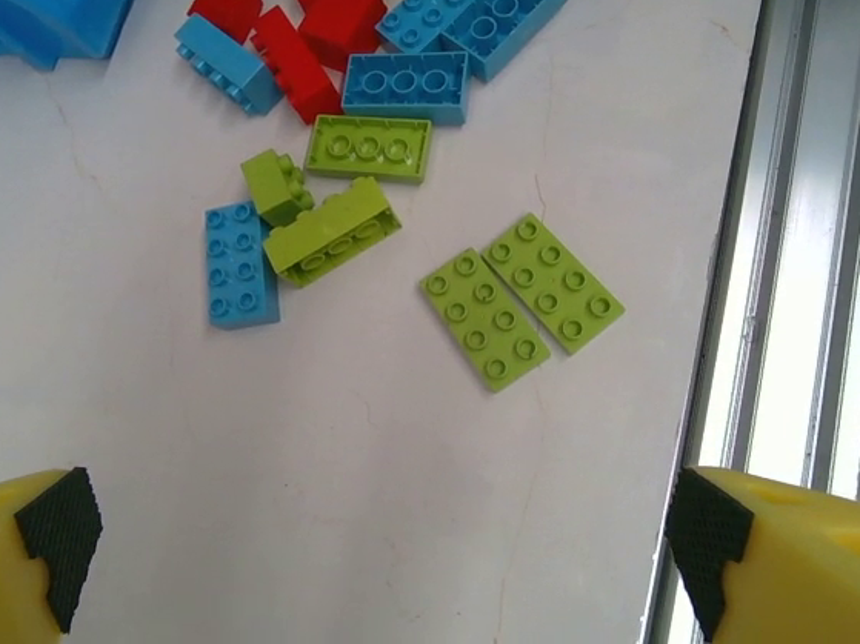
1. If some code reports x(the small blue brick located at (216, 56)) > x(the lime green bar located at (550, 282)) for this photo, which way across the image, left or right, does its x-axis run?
left
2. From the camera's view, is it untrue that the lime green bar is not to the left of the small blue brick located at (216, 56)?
no
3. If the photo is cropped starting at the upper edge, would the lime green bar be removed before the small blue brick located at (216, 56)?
no
